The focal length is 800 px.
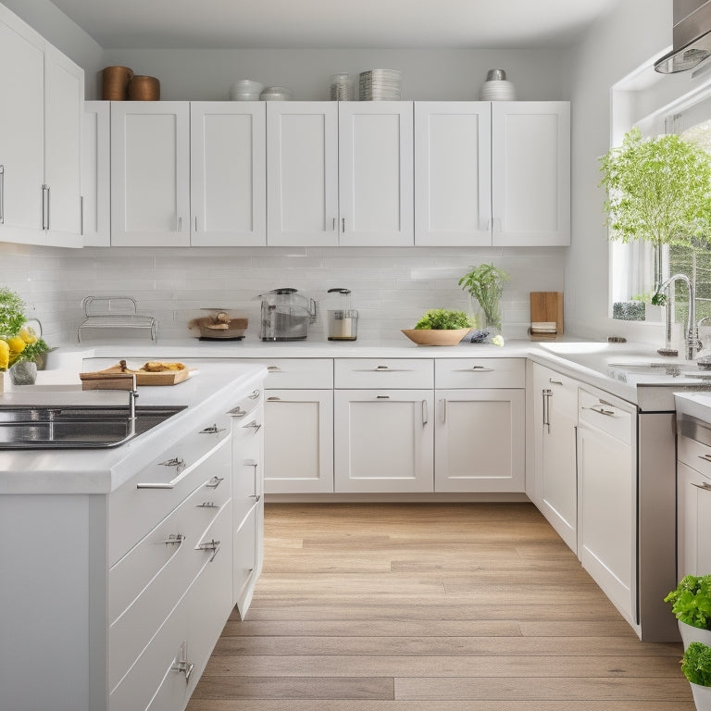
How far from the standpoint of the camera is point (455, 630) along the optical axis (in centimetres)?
283

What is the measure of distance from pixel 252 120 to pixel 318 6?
0.74 m

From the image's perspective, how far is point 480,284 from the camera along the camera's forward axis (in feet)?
15.8

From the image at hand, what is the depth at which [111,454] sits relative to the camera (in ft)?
4.81

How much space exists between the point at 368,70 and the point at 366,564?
296 cm

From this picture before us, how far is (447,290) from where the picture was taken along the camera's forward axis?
5051mm

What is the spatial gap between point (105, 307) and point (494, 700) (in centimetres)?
356

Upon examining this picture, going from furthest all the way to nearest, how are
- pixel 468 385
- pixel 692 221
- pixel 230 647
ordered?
1. pixel 468 385
2. pixel 692 221
3. pixel 230 647

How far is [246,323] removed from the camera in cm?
483

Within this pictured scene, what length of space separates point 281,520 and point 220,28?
2767 mm

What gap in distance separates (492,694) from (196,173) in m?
3.30

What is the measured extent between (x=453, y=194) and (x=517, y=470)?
5.31ft

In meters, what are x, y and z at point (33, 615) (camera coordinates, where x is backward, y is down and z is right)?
(-1.36, 0.44, -0.54)

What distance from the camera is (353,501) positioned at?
14.9 ft

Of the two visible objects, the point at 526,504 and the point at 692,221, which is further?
the point at 526,504

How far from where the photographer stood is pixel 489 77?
478 centimetres

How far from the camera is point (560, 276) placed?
16.6 feet

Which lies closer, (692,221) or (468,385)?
(692,221)

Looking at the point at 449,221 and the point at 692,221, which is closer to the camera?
the point at 692,221

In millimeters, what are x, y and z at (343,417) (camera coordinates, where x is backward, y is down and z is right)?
(-4352, 334, -68)

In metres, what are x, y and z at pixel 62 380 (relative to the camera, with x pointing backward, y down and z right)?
(-2.73, 0.08, -1.00)

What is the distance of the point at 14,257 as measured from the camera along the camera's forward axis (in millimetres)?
4152

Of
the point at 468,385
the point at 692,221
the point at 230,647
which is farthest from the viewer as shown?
the point at 468,385
